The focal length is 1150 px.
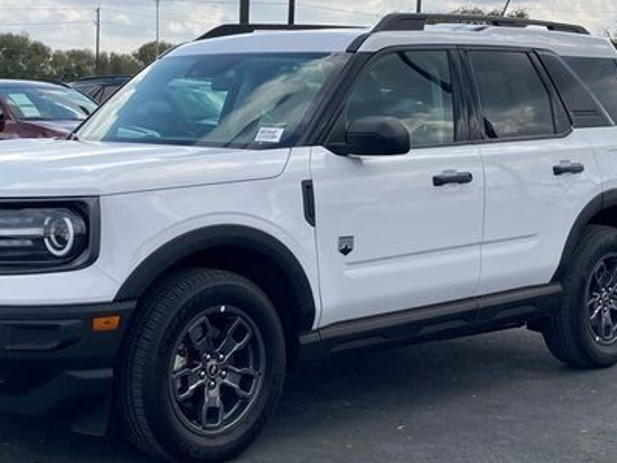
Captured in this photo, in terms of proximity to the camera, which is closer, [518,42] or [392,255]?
[392,255]

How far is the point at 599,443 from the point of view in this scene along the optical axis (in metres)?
5.33

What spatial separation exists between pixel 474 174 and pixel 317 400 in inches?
55.2

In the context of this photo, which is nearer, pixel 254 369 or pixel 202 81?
pixel 254 369

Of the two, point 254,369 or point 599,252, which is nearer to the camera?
point 254,369

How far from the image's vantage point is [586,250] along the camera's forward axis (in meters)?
6.50

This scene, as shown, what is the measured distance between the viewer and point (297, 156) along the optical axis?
5063 mm

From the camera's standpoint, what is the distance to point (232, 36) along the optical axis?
6.13 meters

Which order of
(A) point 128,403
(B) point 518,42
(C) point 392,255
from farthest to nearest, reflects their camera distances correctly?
(B) point 518,42
(C) point 392,255
(A) point 128,403

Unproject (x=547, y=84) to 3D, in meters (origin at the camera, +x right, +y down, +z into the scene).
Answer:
(1.33, -0.82, 6.45)

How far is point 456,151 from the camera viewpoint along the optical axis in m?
5.76

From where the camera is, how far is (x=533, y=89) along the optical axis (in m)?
6.36

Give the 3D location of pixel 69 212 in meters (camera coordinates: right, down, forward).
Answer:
(-0.91, -0.07, 4.34)

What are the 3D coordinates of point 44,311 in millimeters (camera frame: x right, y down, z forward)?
(-985, 299, 4249)

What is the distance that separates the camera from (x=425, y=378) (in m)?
6.48

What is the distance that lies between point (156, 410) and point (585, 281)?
2.93m

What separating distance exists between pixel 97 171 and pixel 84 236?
29 centimetres

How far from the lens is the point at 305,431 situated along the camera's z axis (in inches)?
213

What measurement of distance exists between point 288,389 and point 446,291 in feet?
3.45

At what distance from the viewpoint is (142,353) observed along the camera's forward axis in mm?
4490

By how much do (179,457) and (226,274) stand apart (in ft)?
2.55

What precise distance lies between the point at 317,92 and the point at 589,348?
7.80 feet

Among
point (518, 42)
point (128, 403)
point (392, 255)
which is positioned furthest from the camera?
point (518, 42)
